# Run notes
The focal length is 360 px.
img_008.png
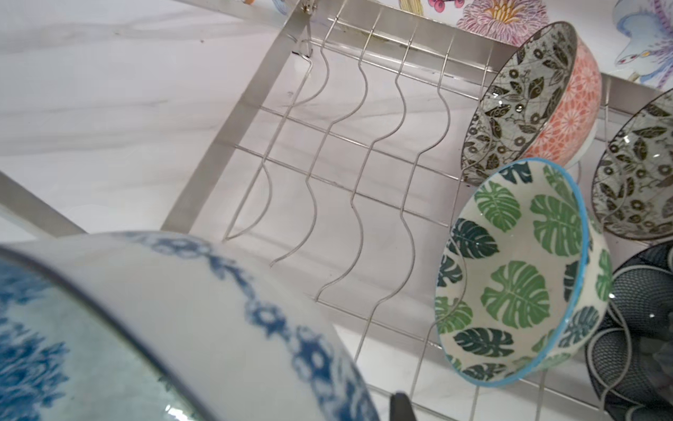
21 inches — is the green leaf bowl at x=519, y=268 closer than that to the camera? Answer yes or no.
Yes.
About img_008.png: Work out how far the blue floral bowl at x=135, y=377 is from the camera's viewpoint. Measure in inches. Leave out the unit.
4.8
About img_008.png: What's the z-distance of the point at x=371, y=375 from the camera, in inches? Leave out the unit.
10.0
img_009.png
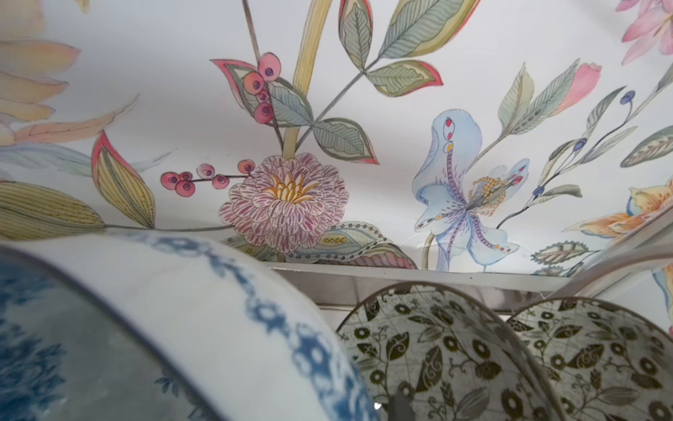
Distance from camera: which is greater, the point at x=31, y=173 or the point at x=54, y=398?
point at x=31, y=173
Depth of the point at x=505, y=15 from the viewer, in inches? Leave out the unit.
7.9
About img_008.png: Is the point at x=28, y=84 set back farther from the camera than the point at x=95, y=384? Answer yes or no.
Yes.
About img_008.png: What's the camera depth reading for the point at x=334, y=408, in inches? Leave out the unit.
2.5
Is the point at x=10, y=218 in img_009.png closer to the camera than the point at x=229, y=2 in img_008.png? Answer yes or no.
Yes.
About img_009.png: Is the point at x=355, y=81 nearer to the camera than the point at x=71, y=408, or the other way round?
point at x=71, y=408
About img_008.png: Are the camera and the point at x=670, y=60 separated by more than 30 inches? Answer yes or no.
No.
